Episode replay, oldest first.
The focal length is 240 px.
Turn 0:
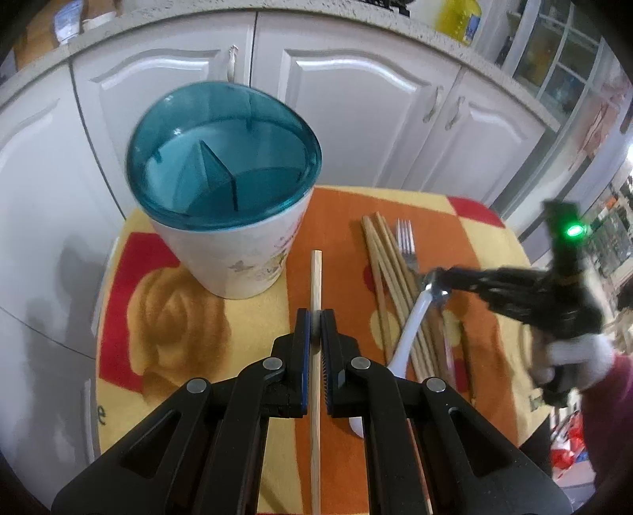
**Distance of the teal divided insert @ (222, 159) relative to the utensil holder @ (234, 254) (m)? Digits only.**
0.093

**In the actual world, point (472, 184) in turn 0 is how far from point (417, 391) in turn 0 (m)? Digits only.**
0.848

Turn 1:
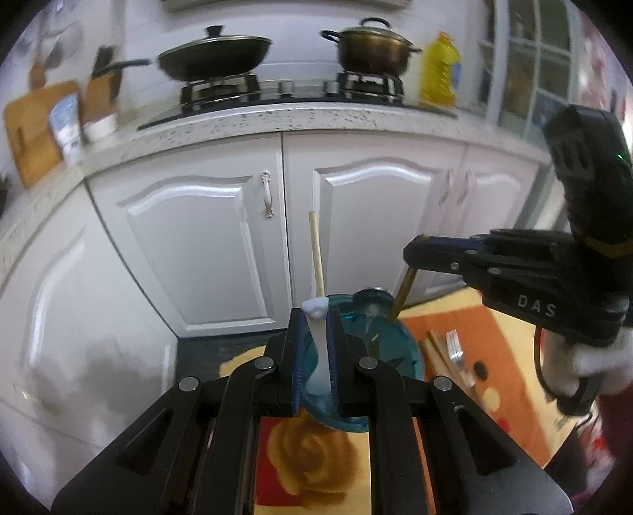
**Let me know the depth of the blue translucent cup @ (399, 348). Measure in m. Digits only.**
0.217

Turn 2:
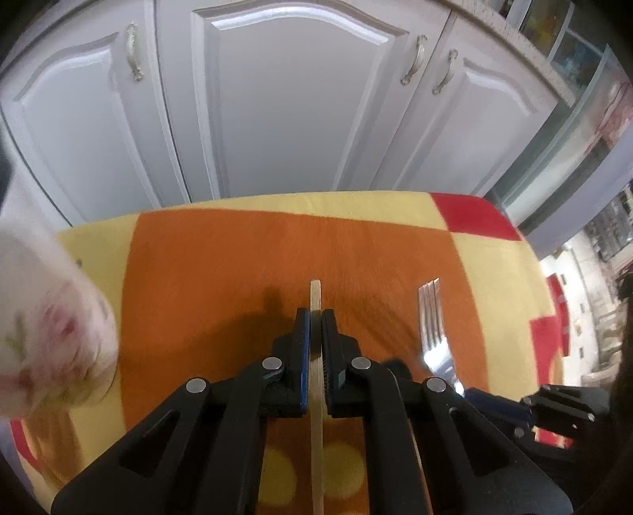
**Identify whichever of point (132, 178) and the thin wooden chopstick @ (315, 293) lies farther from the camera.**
point (132, 178)

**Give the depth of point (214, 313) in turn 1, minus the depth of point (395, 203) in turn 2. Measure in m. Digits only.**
0.534

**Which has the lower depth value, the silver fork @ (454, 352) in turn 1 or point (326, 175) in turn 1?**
silver fork @ (454, 352) in turn 1

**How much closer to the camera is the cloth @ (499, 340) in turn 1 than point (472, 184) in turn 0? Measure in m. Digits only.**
0.359

